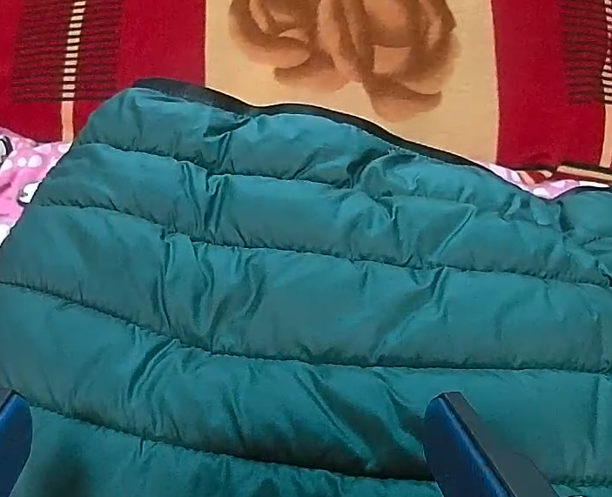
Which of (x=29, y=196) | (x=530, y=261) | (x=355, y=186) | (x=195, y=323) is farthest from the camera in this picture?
(x=29, y=196)

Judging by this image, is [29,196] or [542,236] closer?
[542,236]

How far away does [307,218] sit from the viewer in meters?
0.193

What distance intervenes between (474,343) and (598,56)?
418mm

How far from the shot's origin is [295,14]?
0.437m

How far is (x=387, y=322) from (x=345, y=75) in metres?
0.329

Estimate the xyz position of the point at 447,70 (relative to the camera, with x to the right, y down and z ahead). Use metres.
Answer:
(0.127, -0.155, 0.441)

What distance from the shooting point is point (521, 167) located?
1.501 feet

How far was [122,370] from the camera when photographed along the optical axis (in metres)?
0.143

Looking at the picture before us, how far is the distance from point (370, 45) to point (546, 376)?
1.183ft

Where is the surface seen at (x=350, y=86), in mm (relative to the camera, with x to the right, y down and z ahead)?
(40, -138, 446)

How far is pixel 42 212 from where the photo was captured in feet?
0.602

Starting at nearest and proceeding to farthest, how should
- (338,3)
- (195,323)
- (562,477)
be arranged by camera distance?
(562,477) → (195,323) → (338,3)

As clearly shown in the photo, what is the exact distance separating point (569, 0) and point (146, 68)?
403 mm

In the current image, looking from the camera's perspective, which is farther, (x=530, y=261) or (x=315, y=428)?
(x=530, y=261)

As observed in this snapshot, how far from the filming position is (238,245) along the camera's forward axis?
0.185 metres

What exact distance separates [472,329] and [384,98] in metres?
0.326

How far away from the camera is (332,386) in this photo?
0.145 metres

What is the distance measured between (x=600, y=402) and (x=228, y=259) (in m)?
0.129

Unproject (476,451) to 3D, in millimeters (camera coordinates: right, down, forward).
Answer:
(34, 39, 96)

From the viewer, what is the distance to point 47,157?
1.351 ft

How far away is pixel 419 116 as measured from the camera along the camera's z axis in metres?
0.450
